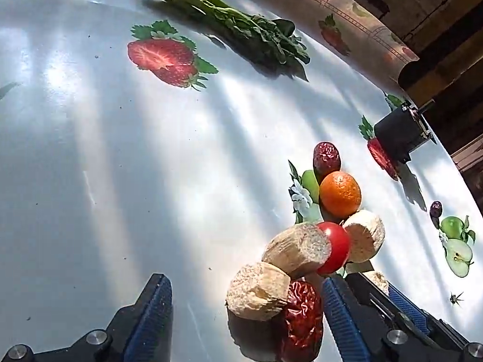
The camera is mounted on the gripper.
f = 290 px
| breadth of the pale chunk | 2.8 cm |
